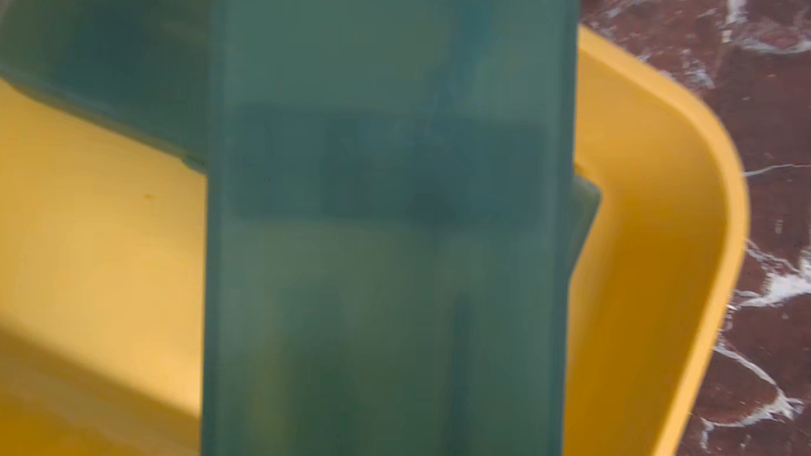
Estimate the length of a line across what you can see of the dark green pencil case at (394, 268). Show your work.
True size ≈ 6.8 cm
Opposite edges: (206, 264), (569, 273)
Size in the image = sqrt((569 - 206)^2 + (273 - 264)^2) = 363 px
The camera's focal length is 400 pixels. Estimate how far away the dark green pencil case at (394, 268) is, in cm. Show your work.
Distance from the camera = focal length * true size / size in the image = 400 * 6.8 / 363 = 7.5 cm
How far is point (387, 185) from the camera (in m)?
0.075
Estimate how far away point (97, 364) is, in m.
0.199
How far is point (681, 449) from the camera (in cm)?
22.8
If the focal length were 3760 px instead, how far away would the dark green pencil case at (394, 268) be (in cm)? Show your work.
Distance from the camera = focal length * true size / size in the image = 3760 * 6.8 / 363 = 70.4 cm
